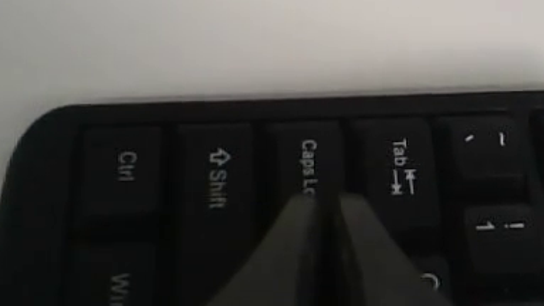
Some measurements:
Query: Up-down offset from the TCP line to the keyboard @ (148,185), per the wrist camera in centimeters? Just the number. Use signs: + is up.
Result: 0.5
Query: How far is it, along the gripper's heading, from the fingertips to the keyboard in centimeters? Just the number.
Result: 2.4
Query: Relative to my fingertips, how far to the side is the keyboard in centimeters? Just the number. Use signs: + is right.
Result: -3.5
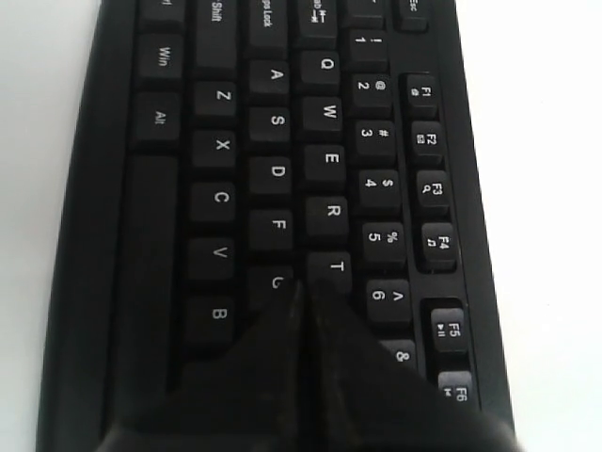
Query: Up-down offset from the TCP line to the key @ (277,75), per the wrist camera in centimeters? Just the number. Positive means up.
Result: 5.9
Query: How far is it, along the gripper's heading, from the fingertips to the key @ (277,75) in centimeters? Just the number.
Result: 7.3
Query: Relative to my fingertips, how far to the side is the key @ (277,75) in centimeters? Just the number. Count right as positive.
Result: -0.9
